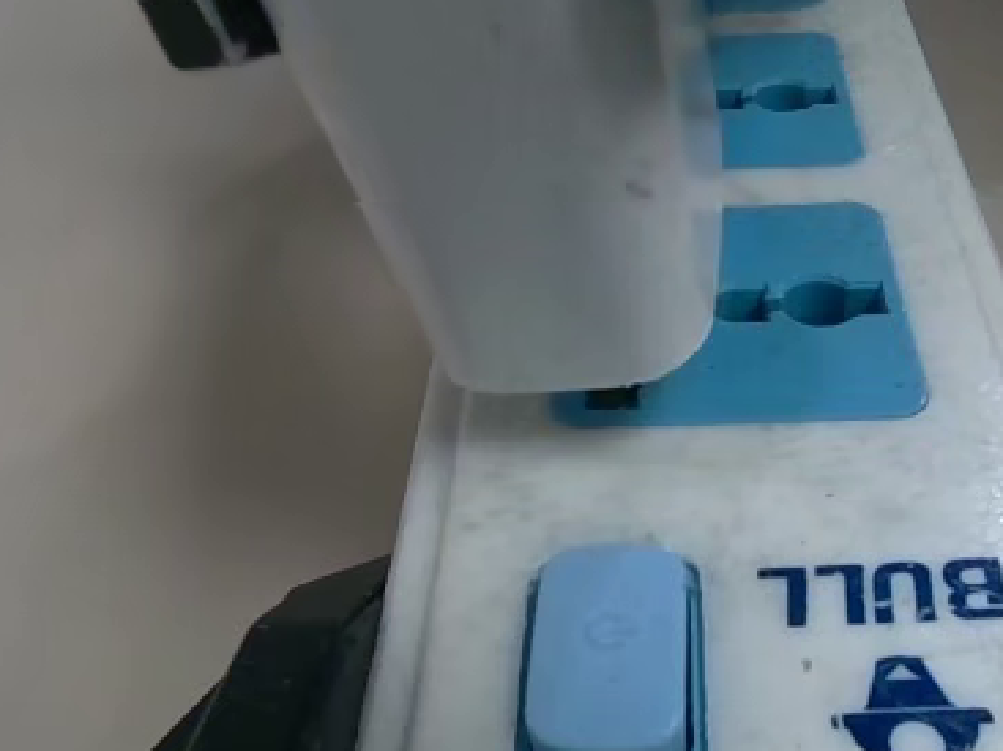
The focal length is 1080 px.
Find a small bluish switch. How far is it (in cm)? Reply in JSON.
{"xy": [610, 705], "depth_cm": 7.1}
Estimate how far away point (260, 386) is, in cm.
14.4
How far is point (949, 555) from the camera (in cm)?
8.1
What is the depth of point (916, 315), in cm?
10.0
